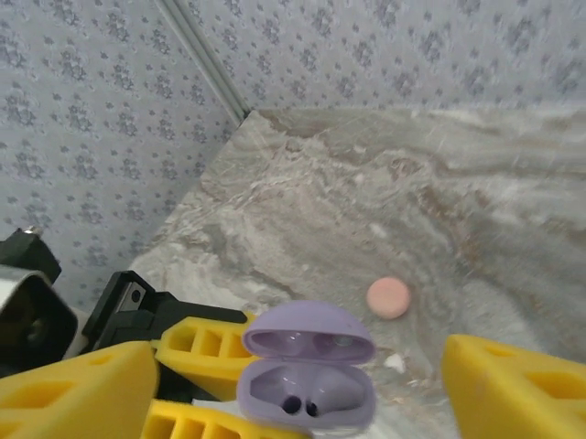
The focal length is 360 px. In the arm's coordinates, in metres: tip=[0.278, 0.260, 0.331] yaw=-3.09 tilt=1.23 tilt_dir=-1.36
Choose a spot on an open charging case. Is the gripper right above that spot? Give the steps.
Open charging case: pixel (307, 389)
Going straight down, the gripper lands at: (345, 396)
Error right in the picture ≈ -0.013 m
Error up in the picture ≈ 0.003 m
Picture right, in the arm's axes = (cos(yaw), sin(yaw)) = (cos(-3.09), sin(-3.09)) = (-0.999, -0.052)
Picture up, in the arm's axes = (-sin(yaw), cos(yaw)) = (0.052, -0.999)
Move = error right × picture right + error up × picture up = -0.013 × (-0.999, -0.052) + 0.003 × (0.052, -0.999) = (0.013, -0.002) m
Target = tip + move = (0.278, 0.260) + (0.013, -0.002) = (0.291, 0.258) m
Distance to move = √(0.013² + (-0.002)²) = 0.013 m
Lined up (within 0.02 m)? 0.013 < 0.02, so yes
